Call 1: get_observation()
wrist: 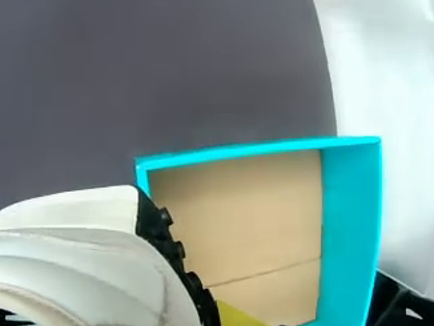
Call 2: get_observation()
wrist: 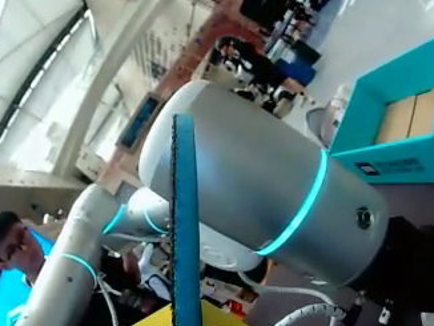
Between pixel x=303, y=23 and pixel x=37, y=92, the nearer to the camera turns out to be pixel x=303, y=23.
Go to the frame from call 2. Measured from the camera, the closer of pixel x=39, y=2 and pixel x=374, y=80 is pixel x=374, y=80.
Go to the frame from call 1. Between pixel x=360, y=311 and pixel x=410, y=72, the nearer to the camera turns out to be pixel x=360, y=311.
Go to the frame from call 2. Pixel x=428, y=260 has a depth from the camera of 17.6 cm.
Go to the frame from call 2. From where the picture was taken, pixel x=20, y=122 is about 625.2 cm away.
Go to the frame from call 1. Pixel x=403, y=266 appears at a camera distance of 85.0 cm.
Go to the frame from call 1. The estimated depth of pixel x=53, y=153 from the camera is 33.6 cm.
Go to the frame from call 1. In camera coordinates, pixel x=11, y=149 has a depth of 31.6 cm.
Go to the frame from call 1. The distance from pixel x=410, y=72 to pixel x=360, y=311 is 56.6 cm.
